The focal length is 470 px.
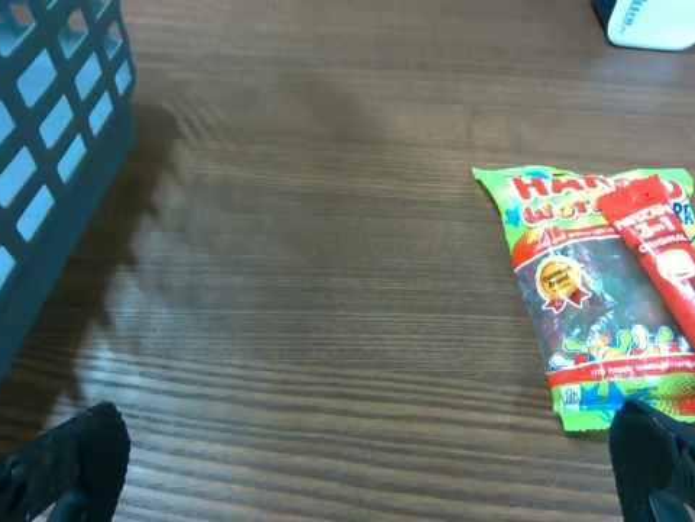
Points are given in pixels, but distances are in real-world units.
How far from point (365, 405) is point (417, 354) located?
3.8cm

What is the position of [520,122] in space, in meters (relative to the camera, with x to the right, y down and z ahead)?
(0.132, -0.105, 0.351)

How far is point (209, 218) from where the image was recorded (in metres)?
0.29

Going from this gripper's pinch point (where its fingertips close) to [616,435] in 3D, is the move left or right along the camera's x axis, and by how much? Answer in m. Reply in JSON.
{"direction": "right", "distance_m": 0.049}

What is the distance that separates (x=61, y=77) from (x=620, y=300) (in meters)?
0.28

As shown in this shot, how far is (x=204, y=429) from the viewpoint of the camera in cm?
21.7

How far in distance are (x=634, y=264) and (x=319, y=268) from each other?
0.17 metres

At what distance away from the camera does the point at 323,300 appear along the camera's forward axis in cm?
25.8

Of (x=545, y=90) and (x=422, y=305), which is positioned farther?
(x=545, y=90)

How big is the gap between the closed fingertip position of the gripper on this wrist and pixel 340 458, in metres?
0.13

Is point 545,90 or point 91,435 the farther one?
point 545,90

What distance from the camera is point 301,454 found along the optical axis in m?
0.21

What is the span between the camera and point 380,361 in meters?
0.24

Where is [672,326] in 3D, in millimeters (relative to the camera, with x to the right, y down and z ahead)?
(156, 32, 216)

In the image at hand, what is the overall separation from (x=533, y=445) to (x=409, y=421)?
0.06 m

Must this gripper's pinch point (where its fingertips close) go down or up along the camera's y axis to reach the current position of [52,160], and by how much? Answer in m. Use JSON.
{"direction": "up", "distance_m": 0.080}

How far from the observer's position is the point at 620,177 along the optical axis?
0.29m

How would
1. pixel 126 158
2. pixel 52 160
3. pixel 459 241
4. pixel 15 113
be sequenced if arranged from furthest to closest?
pixel 126 158
pixel 459 241
pixel 52 160
pixel 15 113

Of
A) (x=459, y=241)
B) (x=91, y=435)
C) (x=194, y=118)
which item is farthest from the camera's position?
(x=194, y=118)

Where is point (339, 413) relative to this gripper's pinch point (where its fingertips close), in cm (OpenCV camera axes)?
(-0.8, 3.8, 12.7)

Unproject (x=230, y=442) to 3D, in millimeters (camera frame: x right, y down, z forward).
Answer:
(-52, 82, 214)

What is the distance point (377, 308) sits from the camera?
0.26 meters

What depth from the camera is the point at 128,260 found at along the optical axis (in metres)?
0.27

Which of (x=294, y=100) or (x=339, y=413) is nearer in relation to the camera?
(x=339, y=413)

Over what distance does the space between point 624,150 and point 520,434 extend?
238 millimetres

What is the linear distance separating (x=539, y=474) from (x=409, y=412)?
6.4cm

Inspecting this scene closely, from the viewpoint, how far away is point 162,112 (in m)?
0.35
